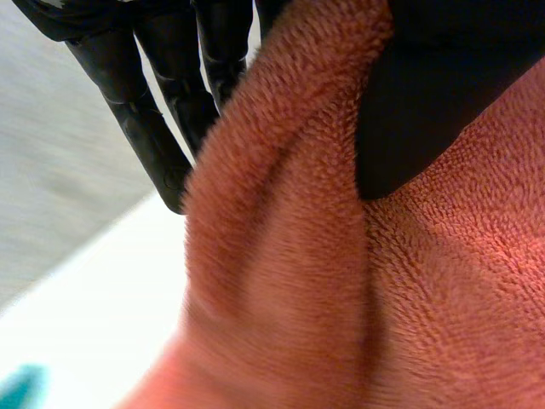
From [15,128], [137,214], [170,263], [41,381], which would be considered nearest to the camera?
[41,381]

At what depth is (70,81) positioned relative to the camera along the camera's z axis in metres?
0.535

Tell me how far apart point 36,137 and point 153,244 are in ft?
0.911

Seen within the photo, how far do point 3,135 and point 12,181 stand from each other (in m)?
0.067

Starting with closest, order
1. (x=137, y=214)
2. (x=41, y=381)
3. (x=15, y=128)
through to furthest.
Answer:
(x=41, y=381), (x=15, y=128), (x=137, y=214)

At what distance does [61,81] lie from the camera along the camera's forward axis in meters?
0.527

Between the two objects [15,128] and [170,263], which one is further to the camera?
[15,128]

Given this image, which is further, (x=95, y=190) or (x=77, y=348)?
(x=95, y=190)

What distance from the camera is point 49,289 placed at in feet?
1.558

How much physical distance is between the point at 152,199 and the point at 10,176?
213 millimetres

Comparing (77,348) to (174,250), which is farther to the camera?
(174,250)

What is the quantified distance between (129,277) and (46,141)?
0.302 meters

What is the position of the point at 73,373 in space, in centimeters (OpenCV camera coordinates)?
(-15.4, 12.8, 25.5)

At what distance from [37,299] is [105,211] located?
16.8 centimetres

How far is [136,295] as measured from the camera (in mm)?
321

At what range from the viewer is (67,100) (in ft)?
1.749

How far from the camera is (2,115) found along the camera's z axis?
0.477m

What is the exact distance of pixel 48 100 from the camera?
1.690ft

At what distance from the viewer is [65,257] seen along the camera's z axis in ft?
1.747

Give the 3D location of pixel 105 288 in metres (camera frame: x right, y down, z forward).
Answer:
(-0.189, 0.091, 0.373)

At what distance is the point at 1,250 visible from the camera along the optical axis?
1.562 feet

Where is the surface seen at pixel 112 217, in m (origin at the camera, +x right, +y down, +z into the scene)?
(-0.281, 0.018, 0.582)
